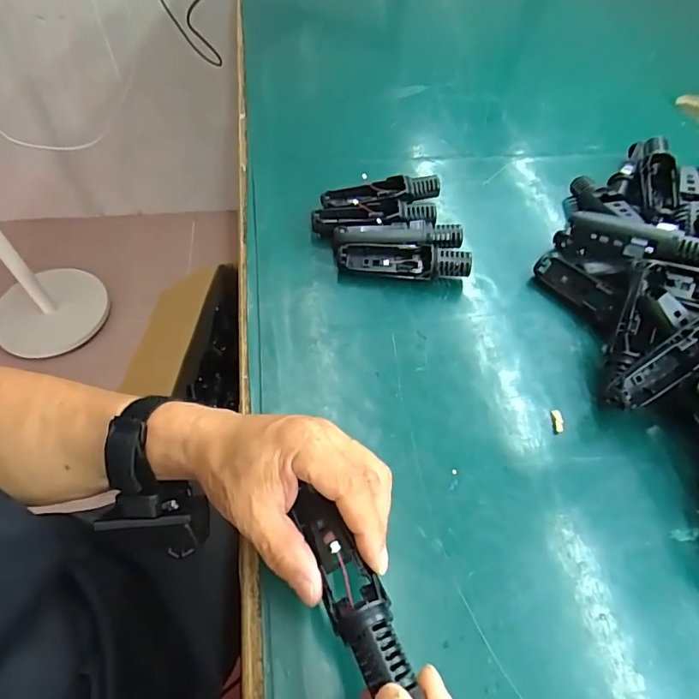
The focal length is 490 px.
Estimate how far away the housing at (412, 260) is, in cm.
45.7
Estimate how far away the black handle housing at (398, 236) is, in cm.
47.0
